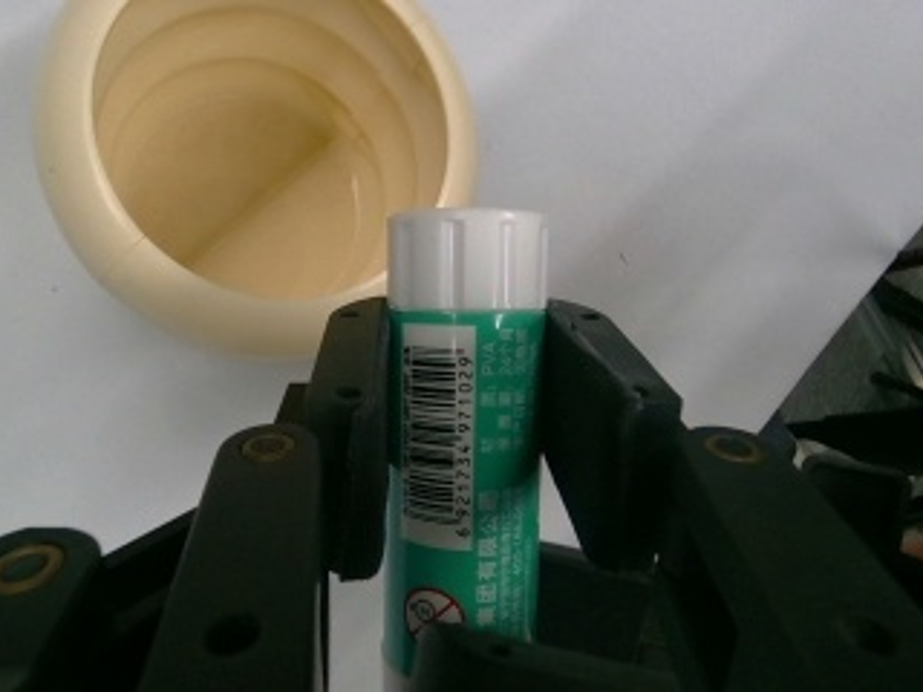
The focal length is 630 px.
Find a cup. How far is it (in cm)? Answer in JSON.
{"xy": [252, 122], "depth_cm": 22.3}
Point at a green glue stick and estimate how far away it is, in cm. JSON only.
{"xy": [468, 260], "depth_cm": 8.0}
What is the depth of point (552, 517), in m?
0.276
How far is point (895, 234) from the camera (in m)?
0.352
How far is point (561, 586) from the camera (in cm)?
10.6
